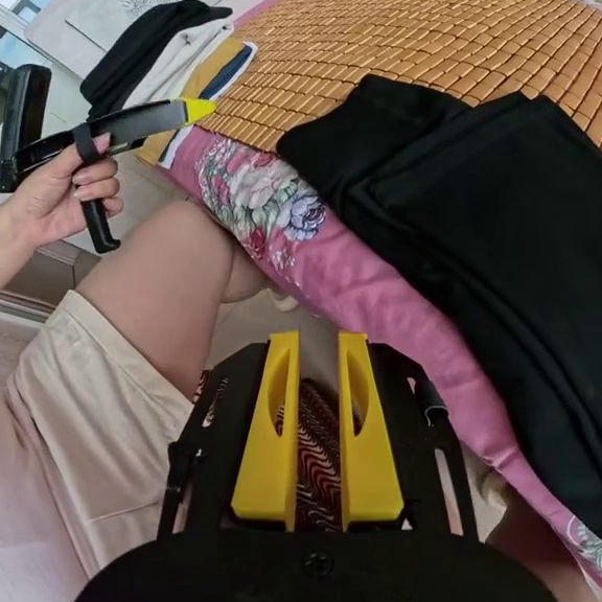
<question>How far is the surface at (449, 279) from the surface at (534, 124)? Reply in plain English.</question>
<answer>About 21.3 centimeters, straight-line.</answer>
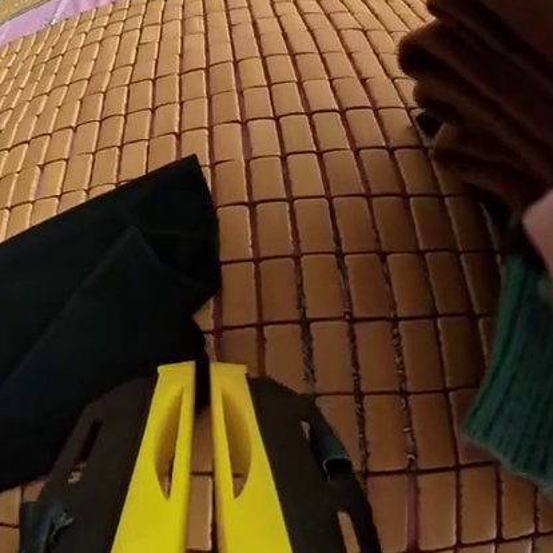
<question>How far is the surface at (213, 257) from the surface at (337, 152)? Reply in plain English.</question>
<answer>About 11.1 centimeters, straight-line.</answer>
